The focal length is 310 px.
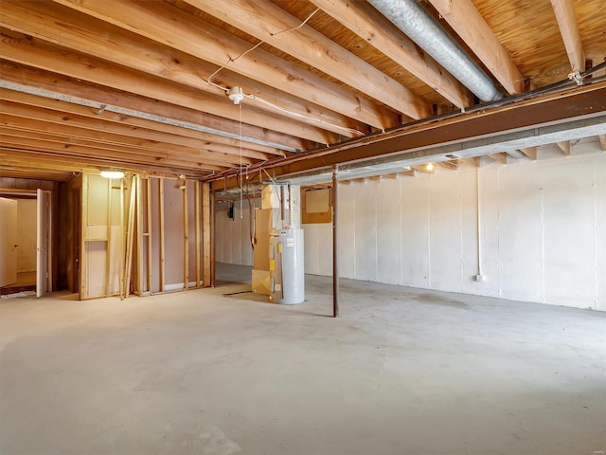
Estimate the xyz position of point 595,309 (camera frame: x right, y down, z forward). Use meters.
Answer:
(4.05, 1.14, 4.32)

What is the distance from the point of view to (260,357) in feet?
9.06

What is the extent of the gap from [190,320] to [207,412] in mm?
2135

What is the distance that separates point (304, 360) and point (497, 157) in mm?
4417

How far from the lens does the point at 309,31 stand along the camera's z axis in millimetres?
1890

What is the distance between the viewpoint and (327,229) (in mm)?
7848

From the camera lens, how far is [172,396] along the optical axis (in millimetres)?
2131

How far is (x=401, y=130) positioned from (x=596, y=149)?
3.24 m

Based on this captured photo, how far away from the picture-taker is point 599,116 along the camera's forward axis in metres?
2.48

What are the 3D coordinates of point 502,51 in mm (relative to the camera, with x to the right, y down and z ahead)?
(1323, -1166, 2068)

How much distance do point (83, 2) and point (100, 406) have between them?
231 cm

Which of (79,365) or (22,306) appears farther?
(22,306)

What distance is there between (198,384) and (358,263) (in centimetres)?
529

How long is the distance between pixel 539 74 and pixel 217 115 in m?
2.70

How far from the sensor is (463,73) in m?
2.07

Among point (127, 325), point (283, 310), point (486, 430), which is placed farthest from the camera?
point (283, 310)

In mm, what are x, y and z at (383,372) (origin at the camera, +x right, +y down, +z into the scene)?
(643, 1147, 2475)

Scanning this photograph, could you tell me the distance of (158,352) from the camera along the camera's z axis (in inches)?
115

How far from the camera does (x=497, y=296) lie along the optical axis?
516cm

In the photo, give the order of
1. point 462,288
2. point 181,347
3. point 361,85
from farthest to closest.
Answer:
point 462,288 → point 181,347 → point 361,85

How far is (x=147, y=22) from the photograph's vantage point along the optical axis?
1640 mm

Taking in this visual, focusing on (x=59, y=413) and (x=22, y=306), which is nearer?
(x=59, y=413)

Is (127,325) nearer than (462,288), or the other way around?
(127,325)
